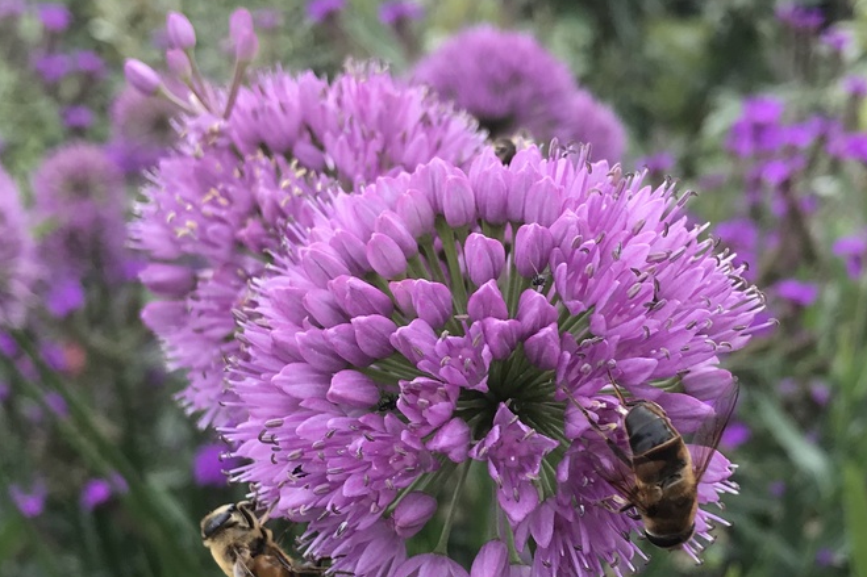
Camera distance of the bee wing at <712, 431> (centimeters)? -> roughly 15.9 centimetres
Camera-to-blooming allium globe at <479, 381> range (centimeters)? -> roughly 14.3 centimetres
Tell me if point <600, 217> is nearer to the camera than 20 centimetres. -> yes
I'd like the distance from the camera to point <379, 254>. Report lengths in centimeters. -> roughly 14.6 centimetres
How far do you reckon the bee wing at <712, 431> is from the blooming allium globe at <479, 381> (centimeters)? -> roughly 2.8 centimetres
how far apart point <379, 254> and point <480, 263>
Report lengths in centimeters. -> roughly 0.9 centimetres
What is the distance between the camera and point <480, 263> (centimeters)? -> roughly 14.4 centimetres
